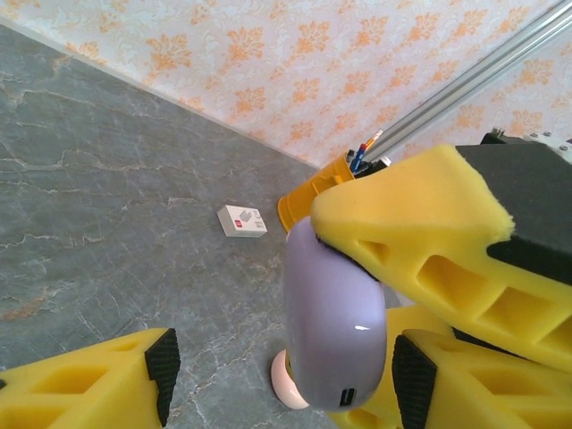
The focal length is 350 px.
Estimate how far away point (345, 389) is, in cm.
7.6
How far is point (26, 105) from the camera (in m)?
0.264
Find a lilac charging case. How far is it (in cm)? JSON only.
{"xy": [334, 299], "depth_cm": 7.3}
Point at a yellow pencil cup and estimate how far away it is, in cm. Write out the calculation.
Location: (295, 205)
Endpoints: (279, 218), (347, 165)
Size in pixels = √((347 − 279)² + (218 − 165)²) = 86 px
Physical size ≈ 11.4 cm
Depth = focal length × physical size / size in pixels = 350 × 11.4 / 86 = 46.4 cm
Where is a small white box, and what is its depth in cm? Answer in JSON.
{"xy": [239, 221], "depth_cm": 36.8}
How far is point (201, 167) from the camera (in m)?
0.397
